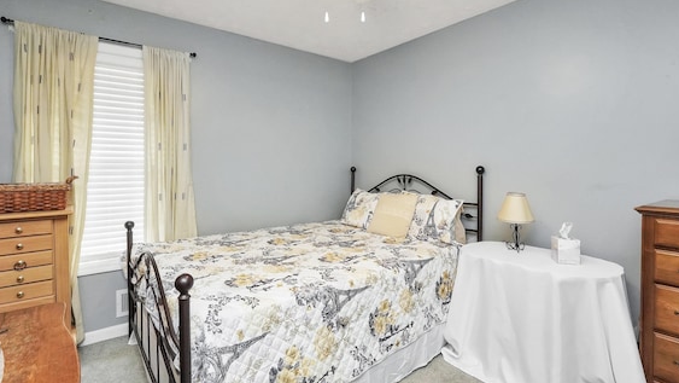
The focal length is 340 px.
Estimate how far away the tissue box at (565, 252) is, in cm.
208.4
